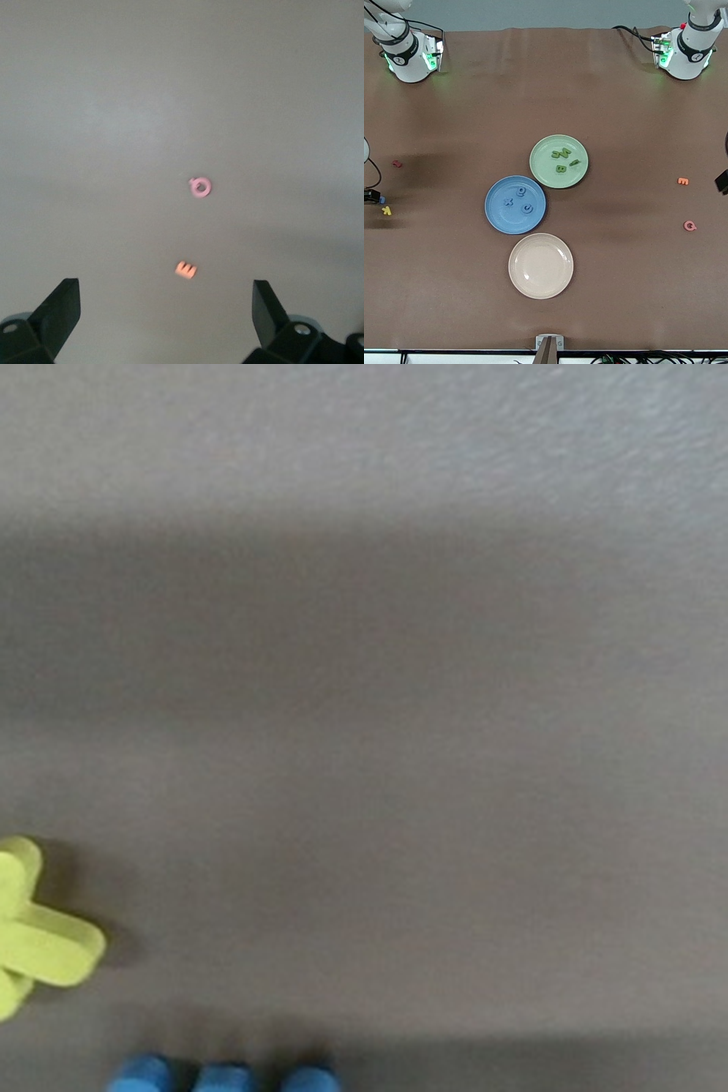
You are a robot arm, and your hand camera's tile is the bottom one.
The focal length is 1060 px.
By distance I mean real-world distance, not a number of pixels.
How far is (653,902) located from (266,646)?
0.234 feet

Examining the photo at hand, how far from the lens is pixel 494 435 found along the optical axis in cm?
15.0

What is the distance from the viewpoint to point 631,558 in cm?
15.2

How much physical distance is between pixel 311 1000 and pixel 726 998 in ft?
0.219

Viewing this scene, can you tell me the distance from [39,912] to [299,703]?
0.170 feet

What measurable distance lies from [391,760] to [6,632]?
0.060m

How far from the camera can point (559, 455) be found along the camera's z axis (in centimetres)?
15.0

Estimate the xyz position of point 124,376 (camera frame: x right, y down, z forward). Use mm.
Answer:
(-33, -49, 151)

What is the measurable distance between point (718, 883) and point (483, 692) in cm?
4.8

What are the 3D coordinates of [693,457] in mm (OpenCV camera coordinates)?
(47, -38, 148)

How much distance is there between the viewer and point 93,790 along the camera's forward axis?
164mm

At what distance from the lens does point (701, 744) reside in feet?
0.513

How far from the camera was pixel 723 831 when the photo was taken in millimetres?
159

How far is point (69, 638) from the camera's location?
0.159m

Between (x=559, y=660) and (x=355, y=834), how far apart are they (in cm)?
4.1

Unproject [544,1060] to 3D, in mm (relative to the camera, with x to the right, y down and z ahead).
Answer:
(29, 54, 168)

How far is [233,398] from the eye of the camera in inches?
5.94

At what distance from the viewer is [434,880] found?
0.536ft
